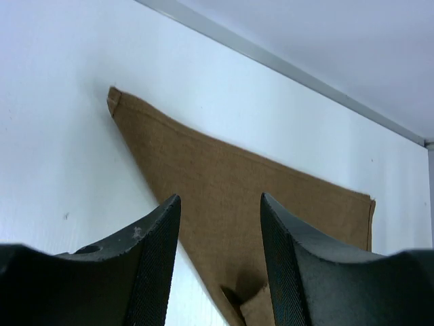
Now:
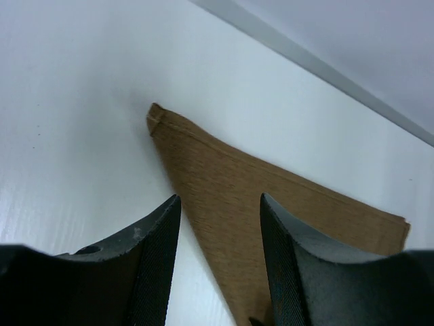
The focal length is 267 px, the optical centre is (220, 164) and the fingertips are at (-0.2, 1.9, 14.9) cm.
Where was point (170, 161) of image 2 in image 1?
[131, 138]
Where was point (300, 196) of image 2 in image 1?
[261, 174]
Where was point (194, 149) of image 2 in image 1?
[151, 126]
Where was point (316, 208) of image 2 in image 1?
[278, 184]
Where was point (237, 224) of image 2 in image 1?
[200, 197]
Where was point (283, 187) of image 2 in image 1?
[243, 165]
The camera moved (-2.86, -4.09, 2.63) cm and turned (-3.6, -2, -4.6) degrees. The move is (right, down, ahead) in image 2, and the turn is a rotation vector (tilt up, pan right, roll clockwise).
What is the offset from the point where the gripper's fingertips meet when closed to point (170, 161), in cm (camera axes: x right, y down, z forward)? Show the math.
In image 1: (131, 138)
Lens distortion: small
Corrected for the turn = (131, 138) rotated by (3.6, 2, 4.6) degrees = (144, 115)
Shift in y = 115 - 161 = -46 px
Pixels from centre = 115 - 164 = -49 px
Depth = (focal length * move down - pixels from centre * move ahead) / shift = (267 * (-4.09) - (-49) * 2.63) / (-46) = (-1092.03 - (-128.87)) / (-46) = -963.16 / (-46) = 20.9 cm
Right of the camera = (x - centre x) * depth / focal length = (170 - 220) * 20.9 / 267 = -3.9 cm
Down from the camera = (y - centre y) * depth / focal length = (161 - 164) * 20.9 / 267 = -0.2 cm
From the fingertips = (right, down, depth) - fingertips = (-3.9, -0.2, 20.9) - (-0.2, 1.9, 14.9) = (-3.7, -2.1, 6.0) cm
Would closing now pinch that exact spot? no
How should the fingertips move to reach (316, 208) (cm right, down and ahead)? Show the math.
In image 1: (278, 184)
Lens distortion: small
Corrected for the turn = (278, 184) rotated by (3.6, 2, 4.6) degrees = (286, 172)
Shift in y = 172 - 208 = -36 px
Pixels from centre = 172 - 164 = 8 px
Depth = (focal length * move down - pixels from centre * move ahead) / shift = (267 * (-4.09) - 8 * 2.63) / (-36) = (-1092.03 - 21.04) / (-36) = -1113.07 / (-36) = 30.9 cm
Right of the camera = (x - centre x) * depth / focal length = (316 - 220) * 30.9 / 267 = 11.1 cm
Down from the camera = (y - centre y) * depth / focal length = (208 - 164) * 30.9 / 267 = 5.1 cm
From the fingertips = (right, down, depth) - fingertips = (11.1, 5.1, 30.9) - (-0.2, 1.9, 14.9) = (11.3, 3.2, 16.0) cm
Would closing now pinch that exact spot? no
